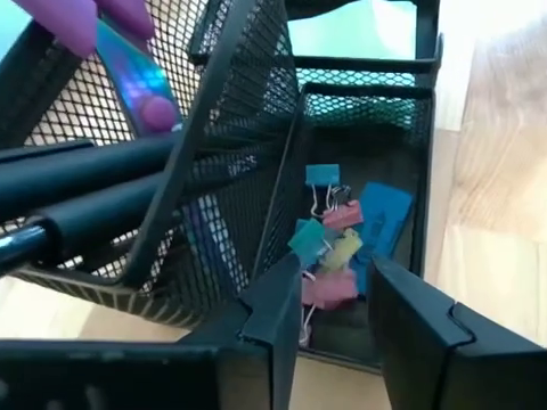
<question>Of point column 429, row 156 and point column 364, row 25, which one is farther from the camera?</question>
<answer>point column 364, row 25</answer>
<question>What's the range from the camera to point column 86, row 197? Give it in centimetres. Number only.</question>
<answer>6.8</answer>
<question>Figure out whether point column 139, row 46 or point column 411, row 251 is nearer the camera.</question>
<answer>point column 139, row 46</answer>
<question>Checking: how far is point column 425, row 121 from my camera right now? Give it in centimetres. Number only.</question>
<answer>14.7</answer>
